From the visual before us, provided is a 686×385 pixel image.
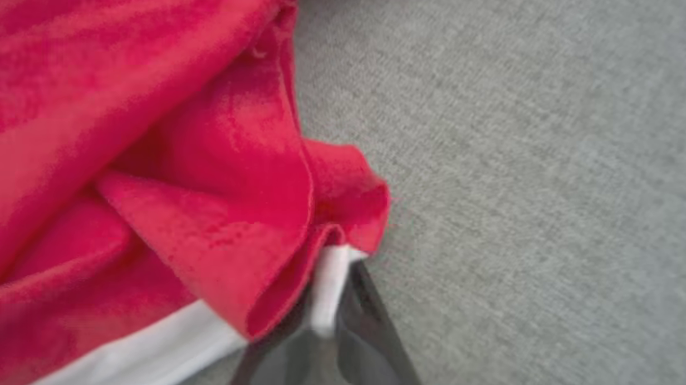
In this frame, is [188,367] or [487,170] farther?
[487,170]

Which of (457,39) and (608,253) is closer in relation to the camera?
(608,253)

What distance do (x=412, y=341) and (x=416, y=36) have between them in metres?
0.078

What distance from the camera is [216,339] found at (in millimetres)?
78

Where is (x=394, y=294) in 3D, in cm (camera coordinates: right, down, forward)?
(1.1, 2.2, 8.8)

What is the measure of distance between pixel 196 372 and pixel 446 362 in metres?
0.052

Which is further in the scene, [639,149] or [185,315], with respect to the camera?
[639,149]

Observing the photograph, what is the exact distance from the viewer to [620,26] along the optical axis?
11.9 centimetres

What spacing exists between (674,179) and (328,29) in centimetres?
9.2

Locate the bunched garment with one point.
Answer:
(25, 140)

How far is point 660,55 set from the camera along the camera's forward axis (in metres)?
0.116

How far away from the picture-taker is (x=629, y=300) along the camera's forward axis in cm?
9.0

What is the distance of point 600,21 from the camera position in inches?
4.70

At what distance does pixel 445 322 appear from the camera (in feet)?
0.285

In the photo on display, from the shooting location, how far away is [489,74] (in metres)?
0.110

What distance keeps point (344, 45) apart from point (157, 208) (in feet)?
0.213

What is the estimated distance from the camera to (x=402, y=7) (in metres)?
0.118

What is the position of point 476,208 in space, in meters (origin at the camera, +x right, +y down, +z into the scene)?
(0.030, 0.004, 0.096)
